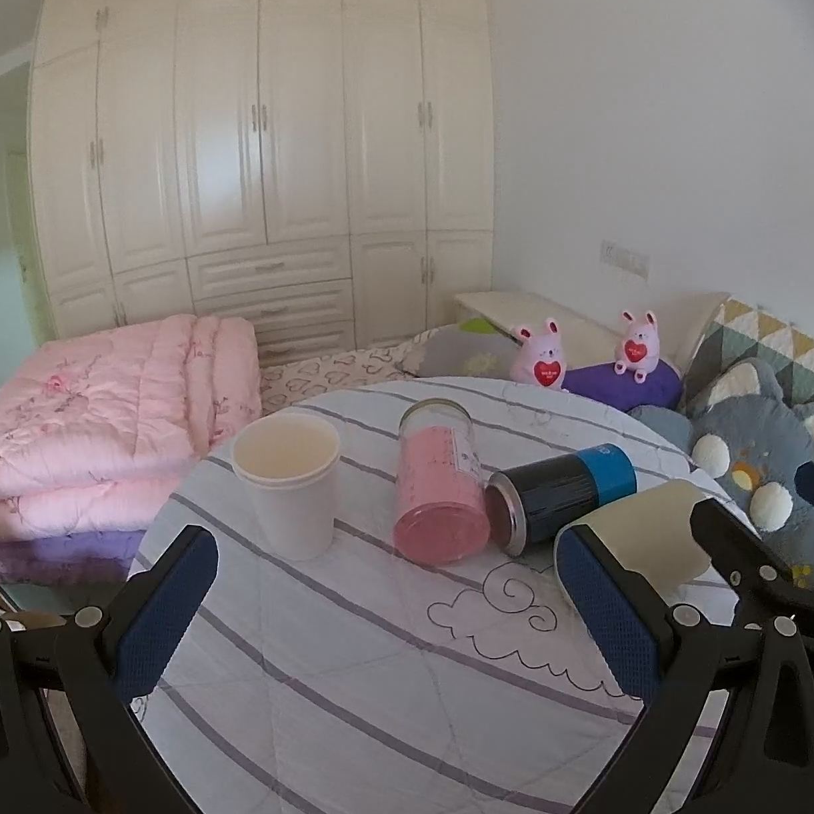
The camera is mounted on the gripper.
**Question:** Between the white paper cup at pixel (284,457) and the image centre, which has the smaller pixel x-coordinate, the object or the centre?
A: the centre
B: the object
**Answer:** B

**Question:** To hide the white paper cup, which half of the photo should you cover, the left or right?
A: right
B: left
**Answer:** B

